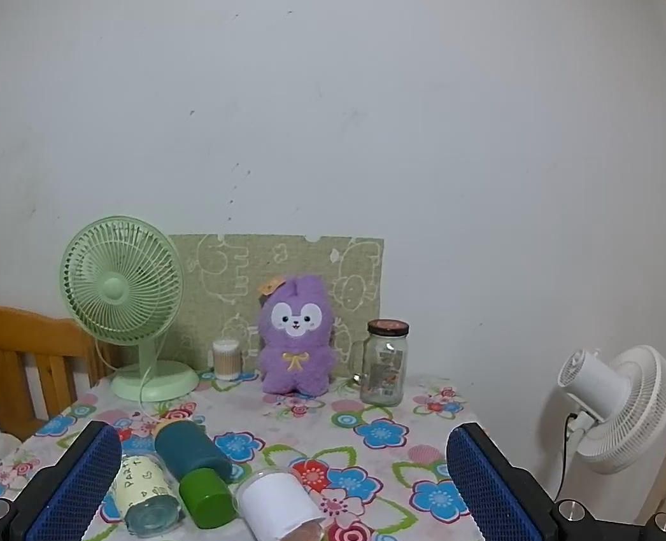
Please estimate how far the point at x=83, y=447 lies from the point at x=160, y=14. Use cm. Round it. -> Roughly 93 cm in a straight line.
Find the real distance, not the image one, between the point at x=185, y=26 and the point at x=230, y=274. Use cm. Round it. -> That's roughly 56 cm.
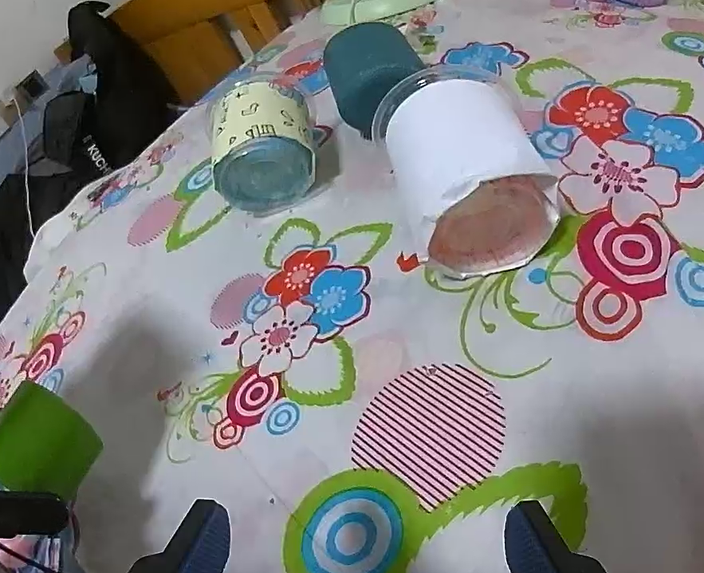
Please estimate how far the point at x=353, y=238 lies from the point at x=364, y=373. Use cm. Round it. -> Roughly 9 cm in a straight line.
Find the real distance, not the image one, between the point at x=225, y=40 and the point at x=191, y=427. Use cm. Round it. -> That's roughly 88 cm.
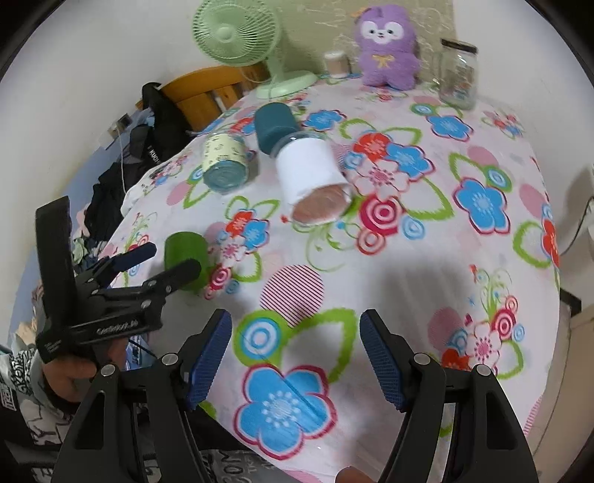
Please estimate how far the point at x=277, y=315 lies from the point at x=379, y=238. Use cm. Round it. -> Roughly 12 cm in a straight line.
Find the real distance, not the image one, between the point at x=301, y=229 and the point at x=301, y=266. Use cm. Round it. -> That's roughly 4 cm.
